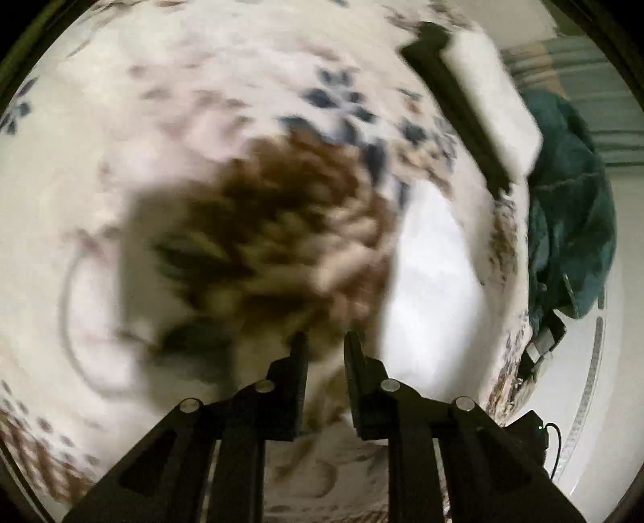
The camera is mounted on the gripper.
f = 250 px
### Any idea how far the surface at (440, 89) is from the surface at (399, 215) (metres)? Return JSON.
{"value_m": 0.192}

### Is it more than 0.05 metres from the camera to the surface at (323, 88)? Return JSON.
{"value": true}

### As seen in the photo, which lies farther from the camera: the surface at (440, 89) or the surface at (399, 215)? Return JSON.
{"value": "surface at (440, 89)"}

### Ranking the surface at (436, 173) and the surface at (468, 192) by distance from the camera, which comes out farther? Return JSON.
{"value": "surface at (468, 192)"}

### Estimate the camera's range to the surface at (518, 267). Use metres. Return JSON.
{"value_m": 0.364}

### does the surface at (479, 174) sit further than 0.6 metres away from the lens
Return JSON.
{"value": false}

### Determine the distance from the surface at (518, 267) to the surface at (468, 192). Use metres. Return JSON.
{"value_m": 0.260}

